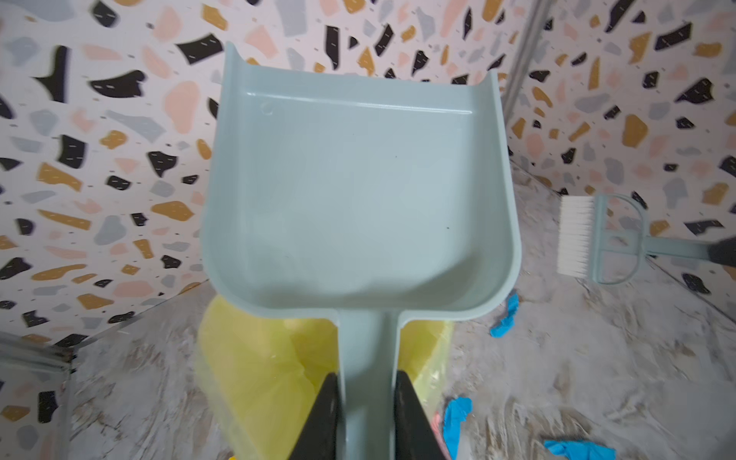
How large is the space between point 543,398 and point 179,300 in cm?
73.9

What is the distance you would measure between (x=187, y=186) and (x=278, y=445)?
42.4 cm

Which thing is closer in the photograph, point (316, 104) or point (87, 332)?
point (316, 104)

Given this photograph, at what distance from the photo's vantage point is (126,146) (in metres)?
0.378

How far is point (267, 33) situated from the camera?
1.230ft

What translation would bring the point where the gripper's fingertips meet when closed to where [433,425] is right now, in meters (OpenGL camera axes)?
(0.113, -0.224, -0.322)

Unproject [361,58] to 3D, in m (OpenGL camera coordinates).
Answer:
(-0.004, 0.308, -0.462)

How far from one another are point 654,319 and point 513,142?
510 mm

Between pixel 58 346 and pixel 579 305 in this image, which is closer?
pixel 579 305

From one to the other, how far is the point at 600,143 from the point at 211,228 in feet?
2.578

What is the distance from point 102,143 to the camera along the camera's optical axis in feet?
1.188

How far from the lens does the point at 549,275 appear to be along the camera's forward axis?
0.537 m

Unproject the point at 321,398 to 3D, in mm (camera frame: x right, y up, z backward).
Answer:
(-13, -45, -80)

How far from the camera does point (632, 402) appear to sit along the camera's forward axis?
0.410m

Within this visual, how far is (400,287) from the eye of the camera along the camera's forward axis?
11.9cm

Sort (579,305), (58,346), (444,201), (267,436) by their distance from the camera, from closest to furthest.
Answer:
(444,201) < (267,436) < (579,305) < (58,346)

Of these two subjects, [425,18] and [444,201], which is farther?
[425,18]

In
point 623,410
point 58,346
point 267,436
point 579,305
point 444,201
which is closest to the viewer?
point 444,201

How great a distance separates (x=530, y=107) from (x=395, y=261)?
779mm

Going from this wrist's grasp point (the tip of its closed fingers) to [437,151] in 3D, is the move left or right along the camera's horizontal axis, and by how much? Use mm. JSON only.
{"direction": "right", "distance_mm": 38}

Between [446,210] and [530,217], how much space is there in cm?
60.9

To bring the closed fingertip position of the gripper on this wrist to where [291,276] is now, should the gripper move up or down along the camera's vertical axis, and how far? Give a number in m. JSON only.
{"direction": "up", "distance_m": 0.037}

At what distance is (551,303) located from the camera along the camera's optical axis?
1.658 ft

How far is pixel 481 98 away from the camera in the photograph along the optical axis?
134mm

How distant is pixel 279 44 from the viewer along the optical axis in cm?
39.0

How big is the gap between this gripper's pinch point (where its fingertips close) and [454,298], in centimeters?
5.2

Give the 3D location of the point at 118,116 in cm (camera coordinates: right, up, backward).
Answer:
(-33.4, 16.1, -35.2)
